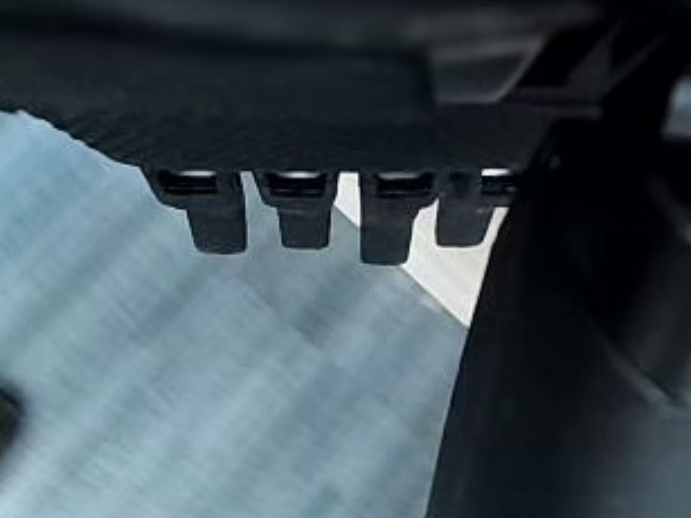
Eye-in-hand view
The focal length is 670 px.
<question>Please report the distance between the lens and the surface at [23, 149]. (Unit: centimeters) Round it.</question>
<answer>around 59 centimeters</answer>
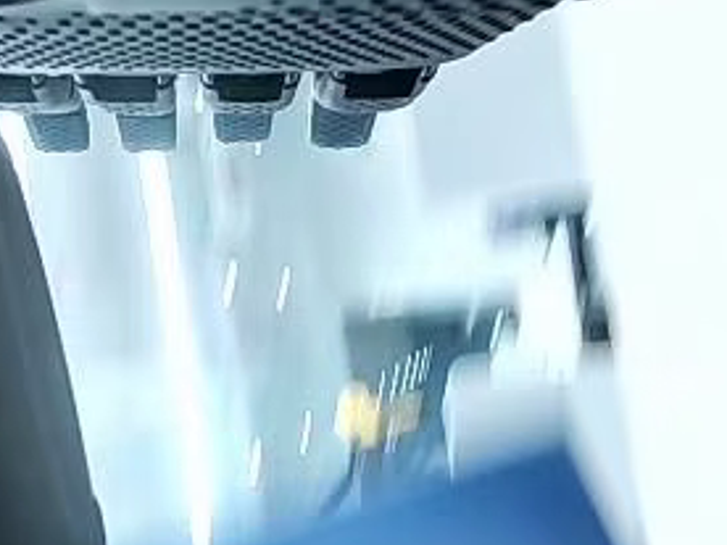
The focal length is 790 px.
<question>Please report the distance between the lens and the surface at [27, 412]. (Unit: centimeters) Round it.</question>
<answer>around 6 centimeters</answer>
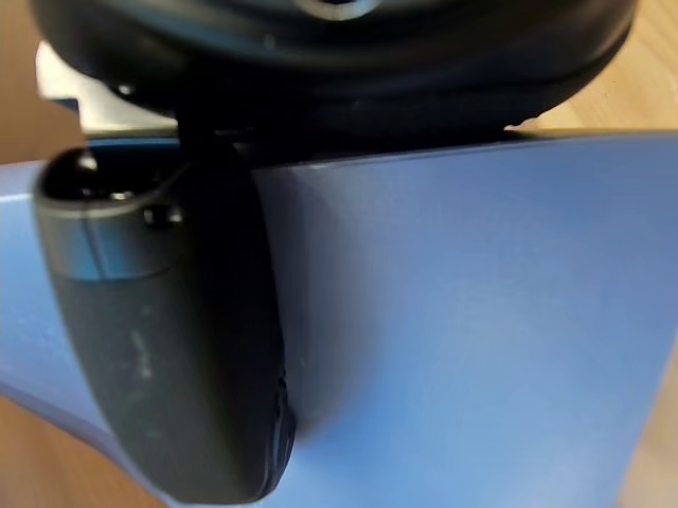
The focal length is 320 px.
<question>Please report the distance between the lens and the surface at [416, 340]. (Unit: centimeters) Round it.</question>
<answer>around 9 centimeters</answer>
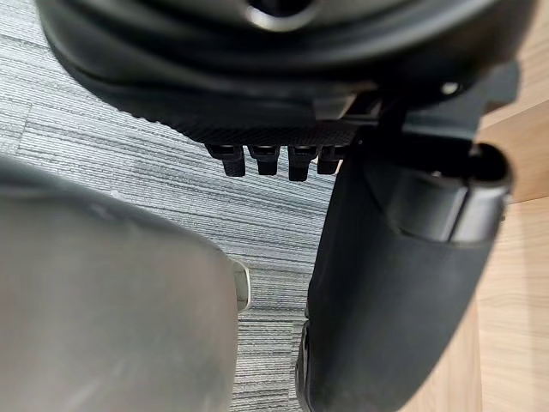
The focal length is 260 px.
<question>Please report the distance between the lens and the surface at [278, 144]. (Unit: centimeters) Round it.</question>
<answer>around 8 centimeters</answer>
